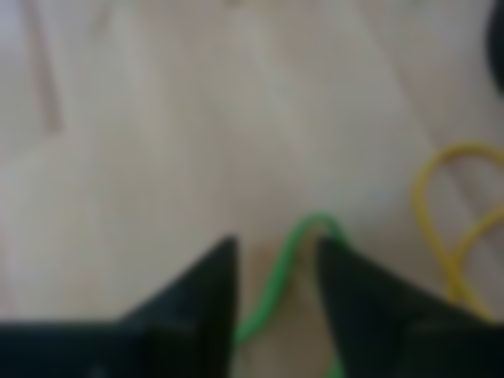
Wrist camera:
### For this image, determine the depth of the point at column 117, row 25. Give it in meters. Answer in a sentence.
The point at column 117, row 25 appears at a camera distance of 0.153 metres.

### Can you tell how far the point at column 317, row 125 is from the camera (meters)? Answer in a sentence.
The point at column 317, row 125 sits 0.119 metres from the camera.

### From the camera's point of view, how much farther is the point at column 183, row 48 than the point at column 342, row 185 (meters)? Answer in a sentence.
Taking the point at column 342, row 185 as the reference, the point at column 183, row 48 is farther away by 0.027 metres.

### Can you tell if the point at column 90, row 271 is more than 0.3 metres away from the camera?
no

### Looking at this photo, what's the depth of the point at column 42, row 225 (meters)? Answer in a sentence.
From where the picture was taken, the point at column 42, row 225 is about 0.145 metres away.

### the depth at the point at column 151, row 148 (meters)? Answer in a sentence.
The camera is separated from the point at column 151, row 148 by 0.137 metres.

